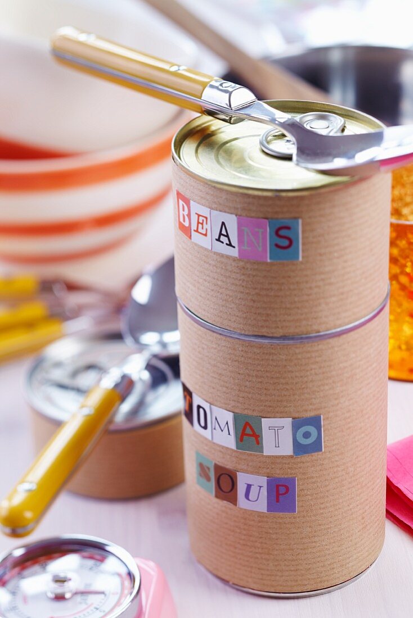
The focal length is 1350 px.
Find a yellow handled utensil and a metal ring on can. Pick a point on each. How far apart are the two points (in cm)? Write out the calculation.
Yellow handled utensil: at (149, 74), depth: about 50.9 cm
Metal ring on can: at (287, 337), depth: about 46.4 cm
Gap in the image plane: about 11.0 cm
Depth gap = 50.9 - 46.4 = 4.5 cm
Distance = sqrt(gap in the image plane^2 + depth gap^2) = sqrt(11.0^2 + 4.5^2) = 11.9 cm
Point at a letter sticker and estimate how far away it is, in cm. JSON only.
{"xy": [201, 416], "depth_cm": 50.1}
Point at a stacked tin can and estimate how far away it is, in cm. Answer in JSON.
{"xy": [281, 357], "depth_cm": 46.7}
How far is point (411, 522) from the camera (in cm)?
54.2
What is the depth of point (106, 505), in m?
0.599
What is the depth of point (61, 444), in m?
0.532
